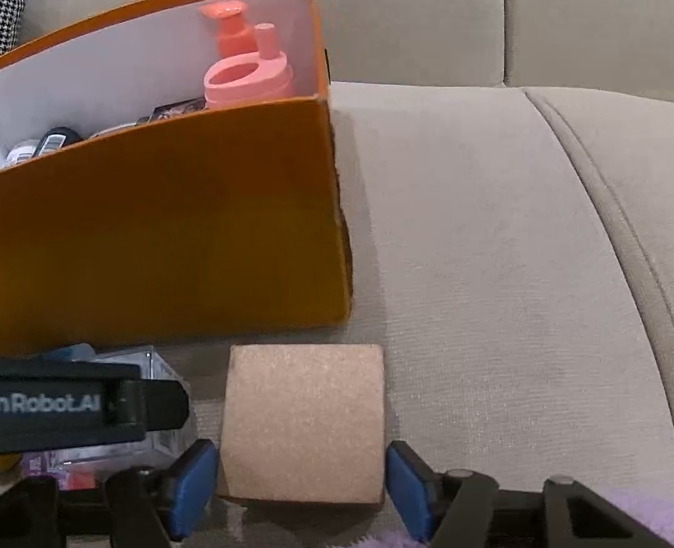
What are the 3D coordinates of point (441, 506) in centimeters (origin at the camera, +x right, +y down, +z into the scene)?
(2.2, 4.7, 8.7)

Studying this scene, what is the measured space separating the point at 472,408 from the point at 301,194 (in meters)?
0.116

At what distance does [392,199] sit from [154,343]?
0.158m

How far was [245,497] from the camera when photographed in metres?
0.119

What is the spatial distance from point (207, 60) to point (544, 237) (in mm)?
255

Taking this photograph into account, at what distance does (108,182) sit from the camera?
5.53 inches

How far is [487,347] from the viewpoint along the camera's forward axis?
21.0 cm

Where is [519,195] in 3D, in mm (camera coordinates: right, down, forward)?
(114, -52, 277)

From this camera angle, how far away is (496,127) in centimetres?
33.2

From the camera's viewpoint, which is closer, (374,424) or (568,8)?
(374,424)

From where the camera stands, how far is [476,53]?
41.4 cm

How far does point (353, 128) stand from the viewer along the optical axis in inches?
13.09

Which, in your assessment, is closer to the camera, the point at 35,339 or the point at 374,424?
the point at 374,424

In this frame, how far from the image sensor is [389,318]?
0.224 m

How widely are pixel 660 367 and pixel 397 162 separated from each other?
20.2 cm

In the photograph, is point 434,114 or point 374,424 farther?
point 434,114

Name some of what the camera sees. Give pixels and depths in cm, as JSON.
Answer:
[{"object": "orange box", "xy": [122, 244], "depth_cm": 16.2}, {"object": "cork block", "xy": [303, 418], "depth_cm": 13.1}]

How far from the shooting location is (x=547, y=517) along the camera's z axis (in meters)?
0.068
